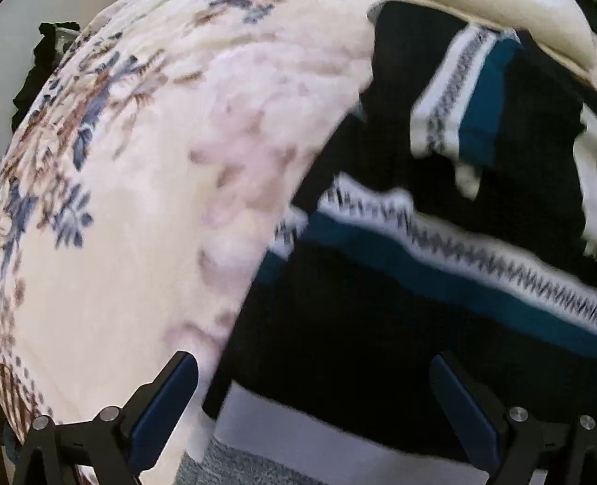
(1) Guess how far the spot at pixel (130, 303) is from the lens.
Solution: 154 millimeters
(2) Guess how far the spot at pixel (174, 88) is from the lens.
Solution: 209 millimeters
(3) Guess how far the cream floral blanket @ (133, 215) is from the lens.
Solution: 173 millimeters
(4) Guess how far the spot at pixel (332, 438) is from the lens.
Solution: 112 millimeters
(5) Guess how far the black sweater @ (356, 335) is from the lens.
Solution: 125 millimeters
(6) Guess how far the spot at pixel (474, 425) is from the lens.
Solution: 62 millimeters
